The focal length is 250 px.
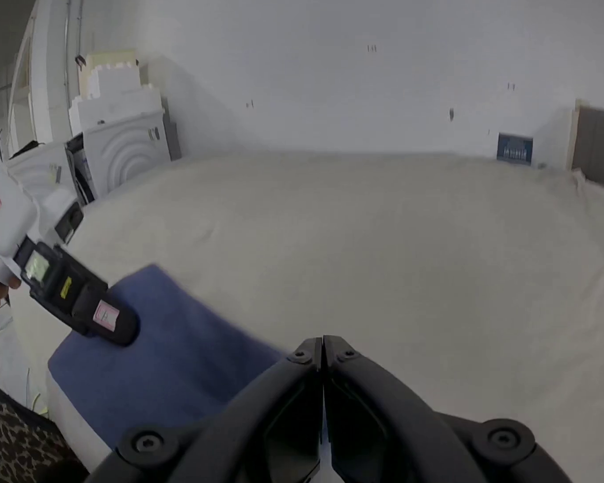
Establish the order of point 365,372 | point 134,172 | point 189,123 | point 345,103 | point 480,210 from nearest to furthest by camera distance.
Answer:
point 365,372 → point 480,210 → point 345,103 → point 134,172 → point 189,123

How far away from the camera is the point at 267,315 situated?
0.886 ft

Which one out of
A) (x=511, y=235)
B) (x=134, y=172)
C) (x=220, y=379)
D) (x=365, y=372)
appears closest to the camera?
(x=365, y=372)

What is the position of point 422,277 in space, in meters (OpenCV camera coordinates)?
(0.149, 0.046, 0.285)

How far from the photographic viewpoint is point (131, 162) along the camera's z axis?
1.151 m

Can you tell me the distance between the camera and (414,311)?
0.245m

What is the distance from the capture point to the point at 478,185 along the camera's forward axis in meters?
0.515

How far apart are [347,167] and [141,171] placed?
118.8cm

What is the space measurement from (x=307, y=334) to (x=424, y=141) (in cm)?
100.7

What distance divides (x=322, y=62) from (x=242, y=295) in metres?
1.081

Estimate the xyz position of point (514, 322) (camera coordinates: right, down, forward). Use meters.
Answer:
(0.226, 0.091, 0.196)

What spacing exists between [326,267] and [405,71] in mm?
965

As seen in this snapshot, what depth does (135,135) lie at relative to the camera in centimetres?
114.0

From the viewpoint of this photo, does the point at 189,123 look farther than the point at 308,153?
Yes

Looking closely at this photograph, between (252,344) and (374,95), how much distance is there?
106.2cm

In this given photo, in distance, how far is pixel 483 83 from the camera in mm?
698

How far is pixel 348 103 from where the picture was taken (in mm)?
987

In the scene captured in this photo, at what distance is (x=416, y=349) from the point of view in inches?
8.15

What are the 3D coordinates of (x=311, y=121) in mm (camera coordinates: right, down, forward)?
(37, -566, 1095)

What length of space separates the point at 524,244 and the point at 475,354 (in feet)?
0.795

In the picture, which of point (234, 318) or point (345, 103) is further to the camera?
point (345, 103)

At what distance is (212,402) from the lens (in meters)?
0.184

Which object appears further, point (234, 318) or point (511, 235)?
point (511, 235)
